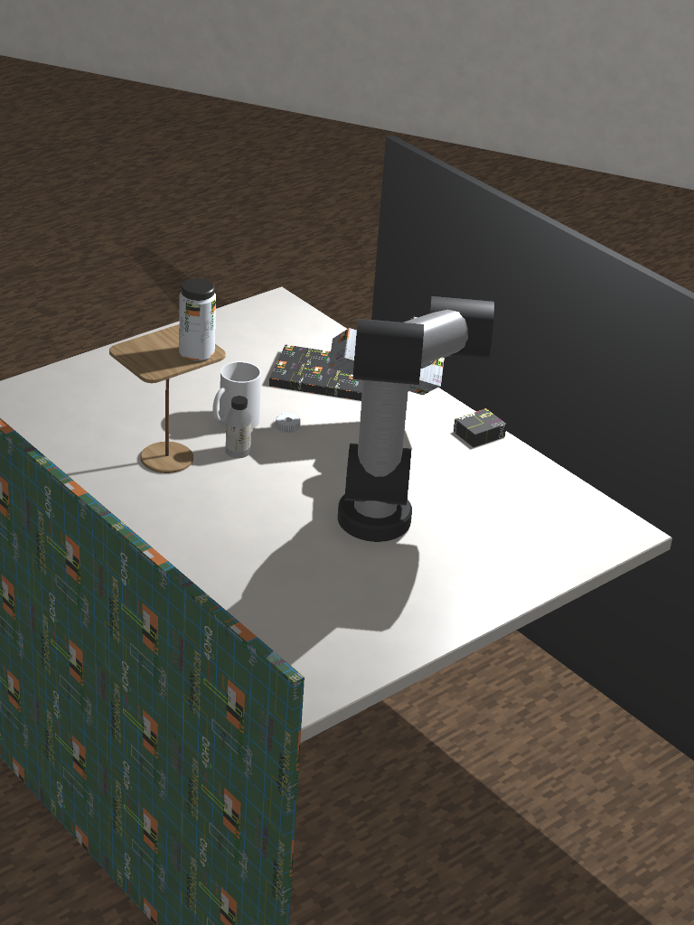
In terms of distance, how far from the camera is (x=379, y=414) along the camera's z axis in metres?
2.98

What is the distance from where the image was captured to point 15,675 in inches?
136.67

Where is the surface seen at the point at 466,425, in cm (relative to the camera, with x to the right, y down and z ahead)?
(23.3, -7.1, 342.4)

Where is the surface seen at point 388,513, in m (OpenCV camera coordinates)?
(0.074, 0.091, 3.147)

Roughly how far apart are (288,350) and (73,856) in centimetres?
111.0

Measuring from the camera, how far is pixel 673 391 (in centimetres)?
349.5

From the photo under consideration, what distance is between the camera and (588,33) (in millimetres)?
6106

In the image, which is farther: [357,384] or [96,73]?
[96,73]

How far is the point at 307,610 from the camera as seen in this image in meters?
2.97

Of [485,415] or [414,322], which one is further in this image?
[485,415]

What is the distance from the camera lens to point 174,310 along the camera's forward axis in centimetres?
531.5

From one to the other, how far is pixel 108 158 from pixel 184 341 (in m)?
3.21

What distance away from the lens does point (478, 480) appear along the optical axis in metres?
3.33

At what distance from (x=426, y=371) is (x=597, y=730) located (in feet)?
3.29

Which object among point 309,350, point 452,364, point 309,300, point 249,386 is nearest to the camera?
point 249,386

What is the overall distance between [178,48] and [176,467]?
3739 mm

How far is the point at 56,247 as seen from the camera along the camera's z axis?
5.61 meters
